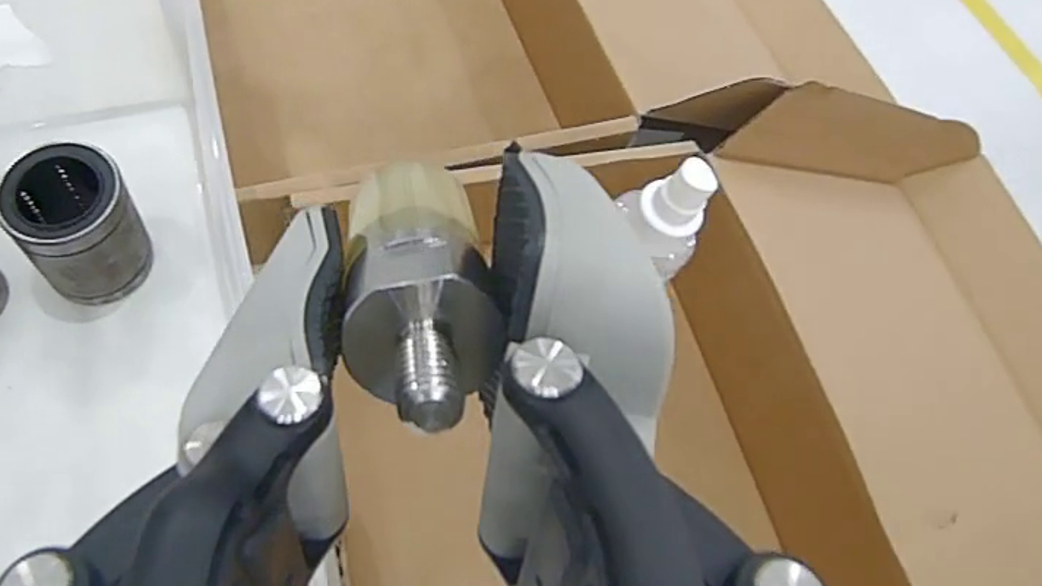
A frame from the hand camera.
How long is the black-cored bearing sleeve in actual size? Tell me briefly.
Probably 80 millimeters.
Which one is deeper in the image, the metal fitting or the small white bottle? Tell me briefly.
Farther: the small white bottle
